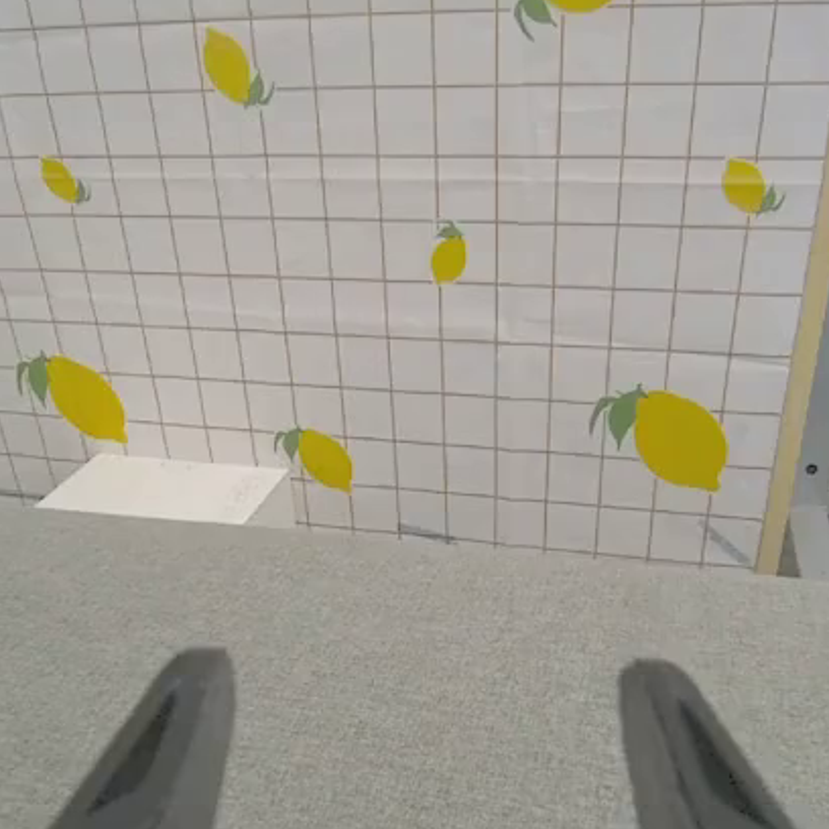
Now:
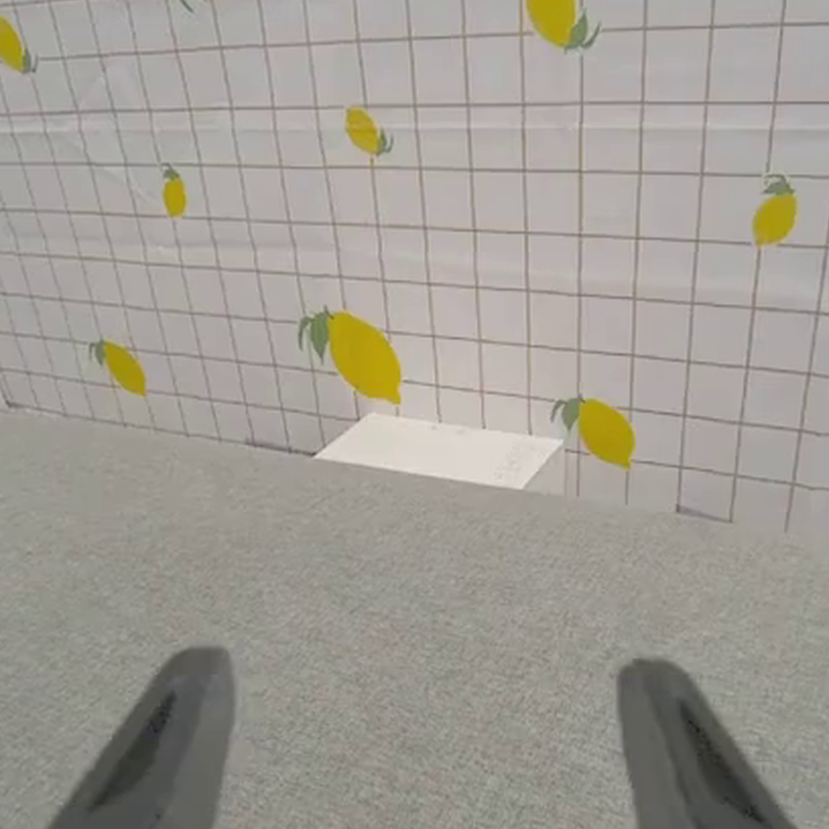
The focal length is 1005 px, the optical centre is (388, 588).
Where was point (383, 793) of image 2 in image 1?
[29, 806]
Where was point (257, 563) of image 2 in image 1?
out of view
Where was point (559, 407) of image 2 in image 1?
[280, 438]
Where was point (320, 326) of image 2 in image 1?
[37, 370]
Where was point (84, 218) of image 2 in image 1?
out of view
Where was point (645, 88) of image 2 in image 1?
[322, 142]
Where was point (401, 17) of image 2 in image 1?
[87, 72]
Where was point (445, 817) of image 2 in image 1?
hidden
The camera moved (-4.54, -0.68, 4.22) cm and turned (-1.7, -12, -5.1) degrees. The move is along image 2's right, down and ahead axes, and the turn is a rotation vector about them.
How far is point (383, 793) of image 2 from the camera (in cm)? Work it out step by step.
Same point in image 1: (29, 806)
Lens distortion: small
Corrected for the turn = (29, 806) rotated by (1.7, 12, 5.1) degrees = (239, 743)
Parallax in x = 239 − 383 = -144 px
Pixels from centre = 239 − 388 = -149 px
Depth = (focal length × move right − pixels from centre × move ahead) ÷ parallax = (1005 × (-4.54) − (-149) × 4.22) ÷ (-144) = (-4562.7 − (-628.78)) ÷ (-144) = -3933.92 ÷ (-144) = 27.3 cm
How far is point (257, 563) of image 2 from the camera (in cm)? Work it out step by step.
Same point in image 1: out of view, so can't triangulate
Depth ≈ 38.3 cm
